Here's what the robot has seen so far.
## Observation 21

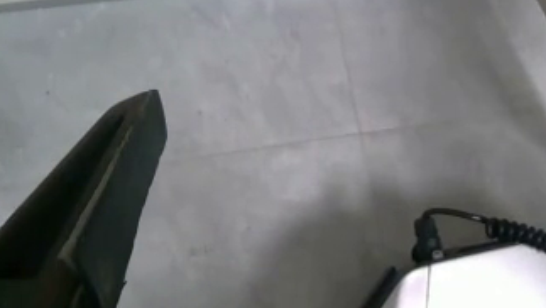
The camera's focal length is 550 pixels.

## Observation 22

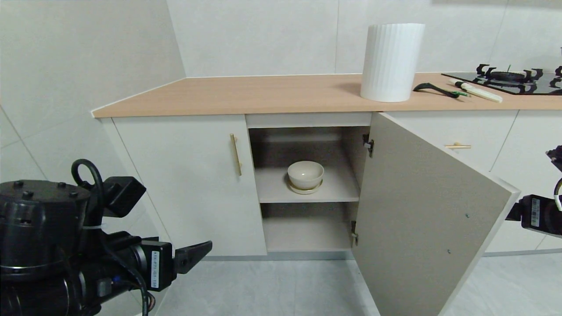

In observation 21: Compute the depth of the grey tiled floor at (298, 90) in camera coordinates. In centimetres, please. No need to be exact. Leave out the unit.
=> 84
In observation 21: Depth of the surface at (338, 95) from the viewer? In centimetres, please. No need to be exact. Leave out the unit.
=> 83
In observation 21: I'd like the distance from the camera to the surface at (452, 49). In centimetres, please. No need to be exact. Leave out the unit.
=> 85
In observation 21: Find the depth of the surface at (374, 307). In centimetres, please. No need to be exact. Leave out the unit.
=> 54
